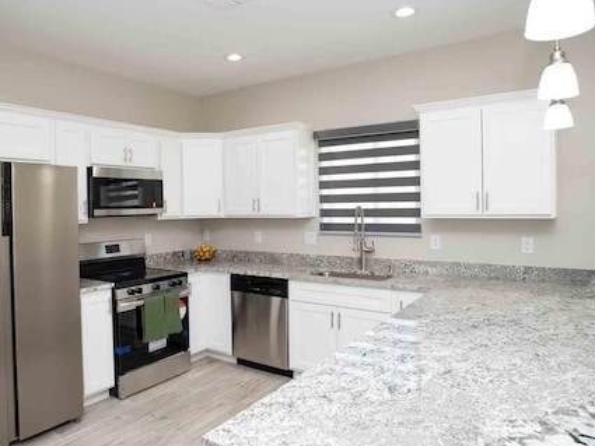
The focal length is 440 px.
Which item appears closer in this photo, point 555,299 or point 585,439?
point 585,439

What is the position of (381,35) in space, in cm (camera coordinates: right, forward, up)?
(61, 341, 141)

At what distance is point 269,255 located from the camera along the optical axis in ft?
15.0

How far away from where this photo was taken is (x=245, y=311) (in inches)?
158

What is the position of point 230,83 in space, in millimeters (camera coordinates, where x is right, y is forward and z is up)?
(-705, 4524, 1448)

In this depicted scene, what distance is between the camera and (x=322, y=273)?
13.0 ft

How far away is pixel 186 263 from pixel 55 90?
2.05 m

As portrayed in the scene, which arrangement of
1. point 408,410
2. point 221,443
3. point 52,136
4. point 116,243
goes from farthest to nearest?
point 116,243 > point 52,136 > point 408,410 > point 221,443

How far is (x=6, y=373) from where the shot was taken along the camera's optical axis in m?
2.50

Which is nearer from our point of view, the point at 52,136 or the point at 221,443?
the point at 221,443

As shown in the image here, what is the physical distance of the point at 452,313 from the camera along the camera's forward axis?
2.27 meters

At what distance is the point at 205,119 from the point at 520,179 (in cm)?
330

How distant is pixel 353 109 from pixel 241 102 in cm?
132

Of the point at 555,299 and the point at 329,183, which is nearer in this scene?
the point at 555,299

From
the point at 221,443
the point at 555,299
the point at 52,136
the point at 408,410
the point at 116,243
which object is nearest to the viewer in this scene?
the point at 221,443

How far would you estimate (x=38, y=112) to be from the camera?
3.04 meters

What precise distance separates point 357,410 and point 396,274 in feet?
9.11

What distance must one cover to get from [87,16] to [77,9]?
0.34 feet

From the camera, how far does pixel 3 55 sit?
3.18m

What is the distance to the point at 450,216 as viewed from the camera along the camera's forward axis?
3421 millimetres

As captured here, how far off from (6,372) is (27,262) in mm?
668

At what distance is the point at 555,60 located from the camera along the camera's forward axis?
196 centimetres

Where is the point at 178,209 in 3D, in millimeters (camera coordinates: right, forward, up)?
(-1185, 4287, 140)
